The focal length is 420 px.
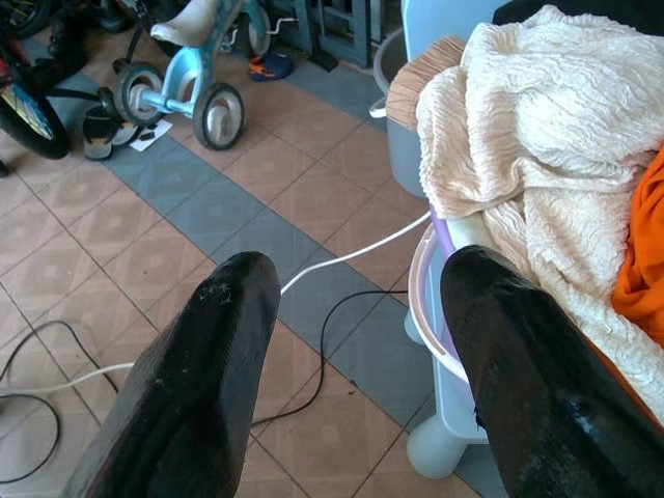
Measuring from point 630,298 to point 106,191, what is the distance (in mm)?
1181

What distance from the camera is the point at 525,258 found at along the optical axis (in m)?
0.225

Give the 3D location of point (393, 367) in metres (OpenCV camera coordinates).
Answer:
(0.111, 0.235, 0.823)

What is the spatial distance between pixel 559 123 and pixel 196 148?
1.051 m

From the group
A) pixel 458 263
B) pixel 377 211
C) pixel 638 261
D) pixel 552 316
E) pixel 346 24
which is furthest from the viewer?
pixel 346 24

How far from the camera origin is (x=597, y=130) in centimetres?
21.4

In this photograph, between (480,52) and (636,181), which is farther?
(480,52)

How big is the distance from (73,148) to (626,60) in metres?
1.351

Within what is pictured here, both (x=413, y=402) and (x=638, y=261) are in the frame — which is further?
(x=413, y=402)

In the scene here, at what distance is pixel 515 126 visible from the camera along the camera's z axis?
237 millimetres

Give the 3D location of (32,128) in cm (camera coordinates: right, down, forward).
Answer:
(-81.8, -32.3, 110.3)

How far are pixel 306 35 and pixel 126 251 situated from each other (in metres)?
0.790

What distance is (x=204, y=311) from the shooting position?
69mm

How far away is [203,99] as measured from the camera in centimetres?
98.1

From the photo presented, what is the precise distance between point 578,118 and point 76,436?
97.8cm

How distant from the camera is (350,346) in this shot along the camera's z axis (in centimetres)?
85.4

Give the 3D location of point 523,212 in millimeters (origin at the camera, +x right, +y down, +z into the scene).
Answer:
(107, -21, 240)

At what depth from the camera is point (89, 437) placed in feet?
2.641

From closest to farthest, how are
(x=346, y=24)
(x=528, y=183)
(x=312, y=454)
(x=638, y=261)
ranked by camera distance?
1. (x=638, y=261)
2. (x=528, y=183)
3. (x=312, y=454)
4. (x=346, y=24)

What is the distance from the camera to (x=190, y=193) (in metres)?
1.052

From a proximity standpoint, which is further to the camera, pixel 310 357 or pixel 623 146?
pixel 310 357

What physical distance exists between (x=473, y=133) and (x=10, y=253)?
1.207 metres

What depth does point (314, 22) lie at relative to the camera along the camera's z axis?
1197 mm
